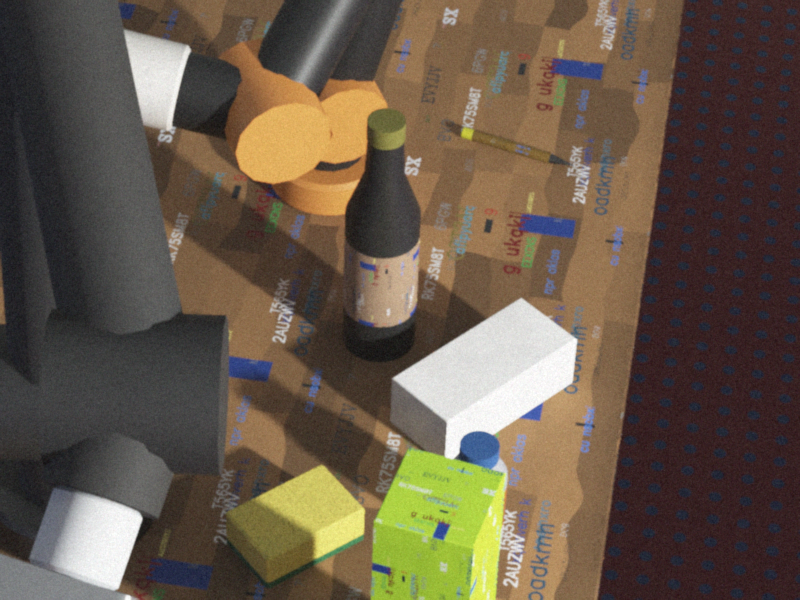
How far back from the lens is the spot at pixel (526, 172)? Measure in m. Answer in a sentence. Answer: From the look of it, the spot at pixel (526, 172) is 2.3 meters from the camera.
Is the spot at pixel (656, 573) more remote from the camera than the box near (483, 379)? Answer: yes
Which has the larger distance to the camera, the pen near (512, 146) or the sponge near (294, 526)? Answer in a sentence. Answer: Measured from the camera, the farther of the pen near (512, 146) and the sponge near (294, 526) is the pen.
